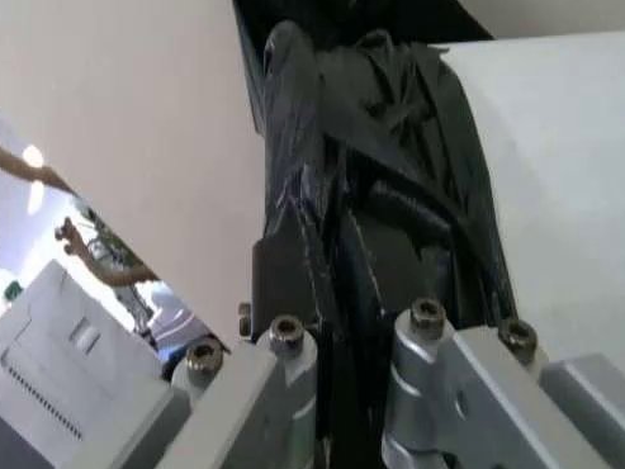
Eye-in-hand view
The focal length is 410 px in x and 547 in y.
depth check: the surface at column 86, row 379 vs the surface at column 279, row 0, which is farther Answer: the surface at column 86, row 379
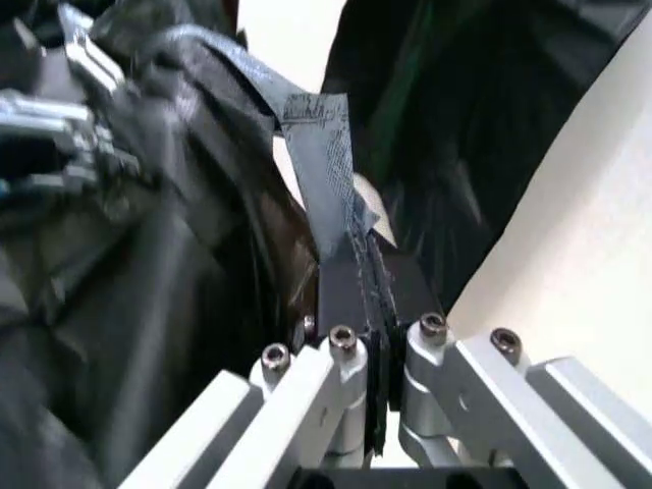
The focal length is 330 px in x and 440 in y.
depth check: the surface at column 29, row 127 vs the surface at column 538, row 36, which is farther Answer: the surface at column 538, row 36
